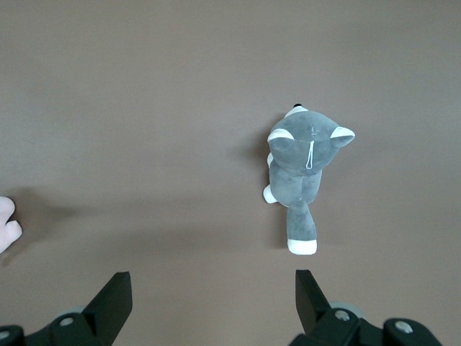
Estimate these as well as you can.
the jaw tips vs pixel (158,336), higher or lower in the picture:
higher
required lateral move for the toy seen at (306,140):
right
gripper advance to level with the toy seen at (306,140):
28.6 cm
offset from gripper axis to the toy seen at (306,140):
right: 13.0 cm and up: 8.1 cm
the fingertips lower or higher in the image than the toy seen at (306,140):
lower
